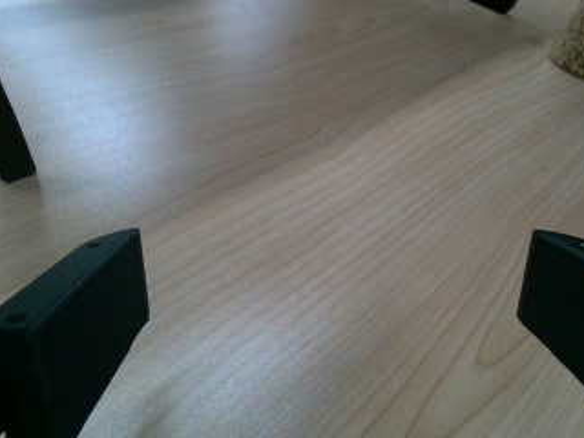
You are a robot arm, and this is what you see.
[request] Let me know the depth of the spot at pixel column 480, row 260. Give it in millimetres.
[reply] 177 millimetres
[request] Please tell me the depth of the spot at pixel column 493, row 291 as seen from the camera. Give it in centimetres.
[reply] 16.7 centimetres
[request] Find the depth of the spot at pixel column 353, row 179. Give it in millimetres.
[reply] 200 millimetres
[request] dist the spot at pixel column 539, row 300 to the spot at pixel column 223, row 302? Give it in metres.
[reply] 0.101 metres
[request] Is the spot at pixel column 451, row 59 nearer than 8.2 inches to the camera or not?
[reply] no
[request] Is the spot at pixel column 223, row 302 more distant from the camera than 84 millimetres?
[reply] yes
